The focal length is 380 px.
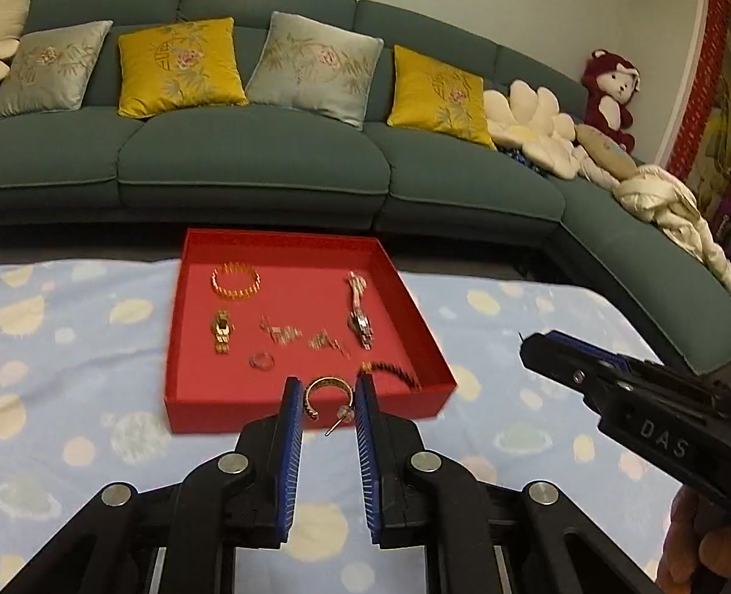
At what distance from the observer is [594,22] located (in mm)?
1519

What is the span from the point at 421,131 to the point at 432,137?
0.061 meters

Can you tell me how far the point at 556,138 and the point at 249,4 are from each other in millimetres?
1451

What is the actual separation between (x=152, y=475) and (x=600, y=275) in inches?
48.32

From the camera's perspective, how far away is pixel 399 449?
83 millimetres

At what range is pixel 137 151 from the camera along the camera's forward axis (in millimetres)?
757

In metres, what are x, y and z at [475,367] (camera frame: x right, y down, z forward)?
(0.124, 0.078, 0.414)

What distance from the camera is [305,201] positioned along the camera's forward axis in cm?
93.0

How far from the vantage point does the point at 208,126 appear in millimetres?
882

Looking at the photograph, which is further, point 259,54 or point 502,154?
point 502,154

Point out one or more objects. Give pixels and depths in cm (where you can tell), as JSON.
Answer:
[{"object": "green sofa", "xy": [255, 170], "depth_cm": 85.2}, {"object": "gold hoop earring", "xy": [328, 390]}, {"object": "silver watch", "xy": [359, 310], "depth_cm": 41.7}, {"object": "red tray", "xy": [305, 416]}, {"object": "gold bracelet", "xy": [237, 282]}, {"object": "small gold watch", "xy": [221, 333], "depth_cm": 35.3}]

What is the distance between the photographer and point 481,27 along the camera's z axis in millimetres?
1457

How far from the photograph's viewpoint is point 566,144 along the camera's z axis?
5.166 ft

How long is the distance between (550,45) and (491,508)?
2.282m

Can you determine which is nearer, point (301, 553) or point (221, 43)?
point (301, 553)

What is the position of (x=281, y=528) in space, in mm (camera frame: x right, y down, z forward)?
(-15, 45, 64)

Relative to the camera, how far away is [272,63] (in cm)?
109.2

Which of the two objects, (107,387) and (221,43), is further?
(221,43)
